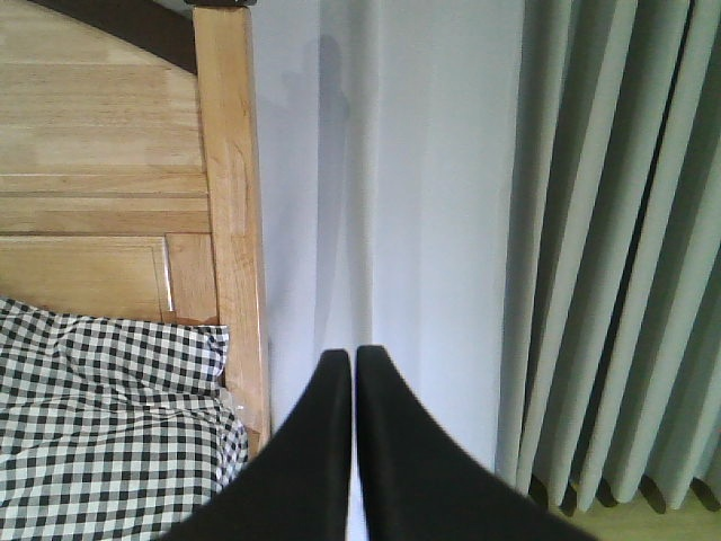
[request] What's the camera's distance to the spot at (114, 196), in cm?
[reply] 75.9 centimetres
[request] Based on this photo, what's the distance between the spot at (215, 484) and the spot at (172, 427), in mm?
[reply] 86 millimetres
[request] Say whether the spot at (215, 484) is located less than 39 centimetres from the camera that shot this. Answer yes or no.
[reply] no
